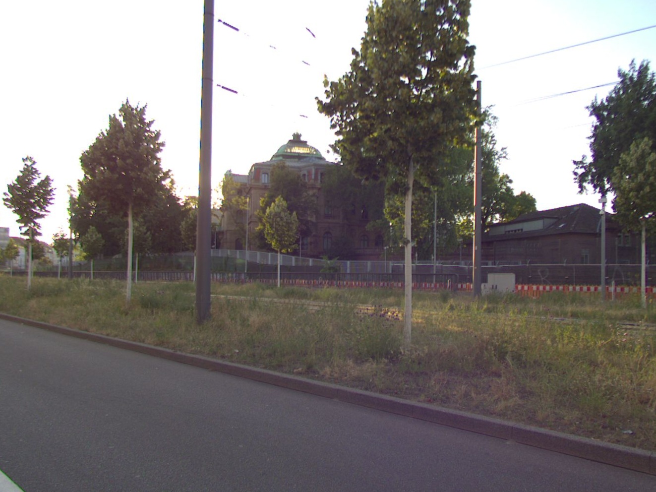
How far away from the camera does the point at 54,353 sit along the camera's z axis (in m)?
8.80

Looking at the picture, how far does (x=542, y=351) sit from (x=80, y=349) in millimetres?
8179

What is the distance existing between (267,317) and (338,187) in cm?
6275

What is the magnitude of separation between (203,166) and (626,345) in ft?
30.8

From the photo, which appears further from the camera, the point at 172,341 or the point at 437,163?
the point at 172,341

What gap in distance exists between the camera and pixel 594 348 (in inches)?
310

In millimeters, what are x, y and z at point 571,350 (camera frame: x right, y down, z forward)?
(3717, 1553, 7462)

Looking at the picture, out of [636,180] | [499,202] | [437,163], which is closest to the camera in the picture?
[437,163]

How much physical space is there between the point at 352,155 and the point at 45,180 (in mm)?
18493

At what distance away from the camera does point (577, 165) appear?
42.0 meters

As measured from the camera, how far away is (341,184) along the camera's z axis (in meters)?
75.8

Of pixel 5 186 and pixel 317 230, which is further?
pixel 317 230

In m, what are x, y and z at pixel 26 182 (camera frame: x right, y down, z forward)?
(-12.62, -2.56, 20.92)

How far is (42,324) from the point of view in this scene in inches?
482

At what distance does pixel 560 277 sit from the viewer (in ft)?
112

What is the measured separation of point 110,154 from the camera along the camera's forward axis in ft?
47.6

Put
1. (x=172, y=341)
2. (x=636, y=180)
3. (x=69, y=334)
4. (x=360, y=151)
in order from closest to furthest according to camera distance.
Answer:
1. (x=360, y=151)
2. (x=172, y=341)
3. (x=69, y=334)
4. (x=636, y=180)

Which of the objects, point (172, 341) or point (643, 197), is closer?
point (172, 341)

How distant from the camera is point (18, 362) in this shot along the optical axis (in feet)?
26.1

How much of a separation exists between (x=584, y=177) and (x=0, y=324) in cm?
4182

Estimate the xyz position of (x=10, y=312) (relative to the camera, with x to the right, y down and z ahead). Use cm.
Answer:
(-975, 198, 1528)

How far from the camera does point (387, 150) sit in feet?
23.6

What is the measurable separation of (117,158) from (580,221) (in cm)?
5782
